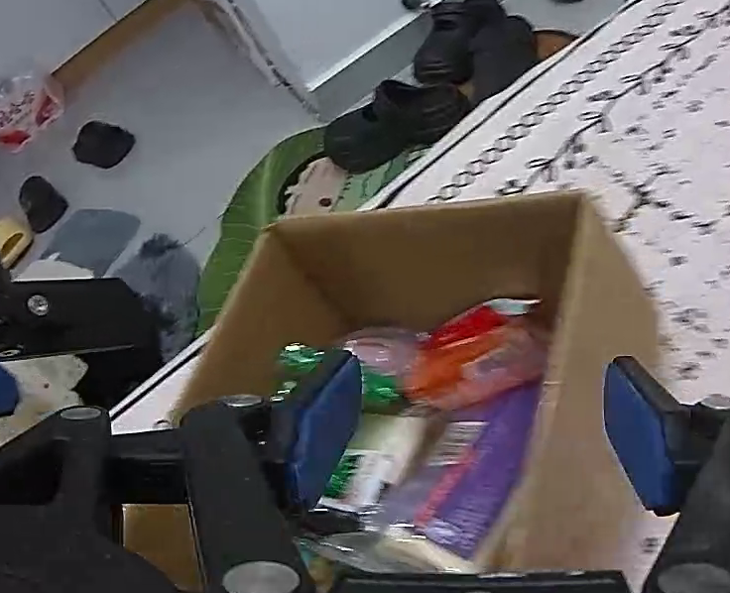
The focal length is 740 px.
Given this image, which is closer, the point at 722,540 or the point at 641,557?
the point at 722,540

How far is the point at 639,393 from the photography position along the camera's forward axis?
4.20 inches

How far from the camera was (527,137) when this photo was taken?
15.87 inches

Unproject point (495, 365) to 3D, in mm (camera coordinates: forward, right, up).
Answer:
(272, 48, -26)

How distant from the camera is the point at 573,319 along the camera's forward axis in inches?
8.33

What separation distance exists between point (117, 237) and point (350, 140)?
60.4cm

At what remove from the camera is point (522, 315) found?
0.286 meters

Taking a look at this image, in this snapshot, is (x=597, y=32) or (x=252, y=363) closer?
(x=252, y=363)

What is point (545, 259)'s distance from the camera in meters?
0.275

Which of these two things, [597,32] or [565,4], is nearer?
[597,32]

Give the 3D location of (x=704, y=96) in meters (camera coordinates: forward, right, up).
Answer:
(0.360, 0.183, 0.106)

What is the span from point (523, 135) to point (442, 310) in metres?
0.138

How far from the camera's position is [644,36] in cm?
40.5

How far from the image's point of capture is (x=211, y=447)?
0.288ft

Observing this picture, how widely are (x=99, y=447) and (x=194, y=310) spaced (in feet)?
3.803

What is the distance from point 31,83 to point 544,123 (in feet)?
7.114

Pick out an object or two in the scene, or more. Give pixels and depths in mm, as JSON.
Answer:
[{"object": "box", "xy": [604, 276], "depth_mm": 231}]

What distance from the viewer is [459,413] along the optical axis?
277 millimetres
